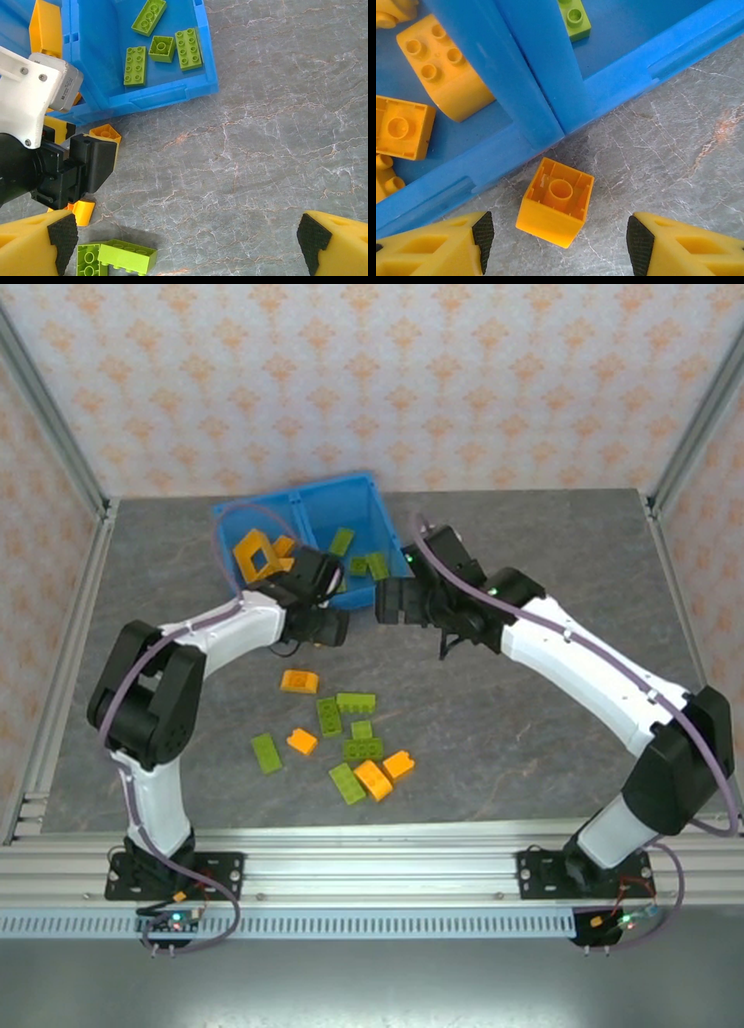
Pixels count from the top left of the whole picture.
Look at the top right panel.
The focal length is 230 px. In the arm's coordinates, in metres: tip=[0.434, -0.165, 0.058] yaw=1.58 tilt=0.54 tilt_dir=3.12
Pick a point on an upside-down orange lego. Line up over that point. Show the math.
Upside-down orange lego: at (555, 201)
Where the gripper would land: (560, 214)
Gap right in the picture ≈ -0.002 m
Gap up in the picture ≈ 0.005 m
Picture right, in the arm's axes = (cos(yaw), sin(yaw)) = (cos(1.58), sin(1.58)) = (-0.009, 1.000)
Picture up, in the arm's axes = (-sin(yaw), cos(yaw)) = (-1.000, -0.009)
Move = gap right × picture right + gap up × picture up = -0.002 × (-0.009, 1.000) + 0.005 × (-1.000, -0.009) = (-0.005, -0.002) m
New position = tip + move = (0.434, -0.165) + (-0.005, -0.002) = (0.429, -0.167) m
Distance to move = √((-0.005)² + (-0.002)²) = 0.005 m
Lined up to begin with (within 0.02 m)? 0.005 < 0.02, so yes
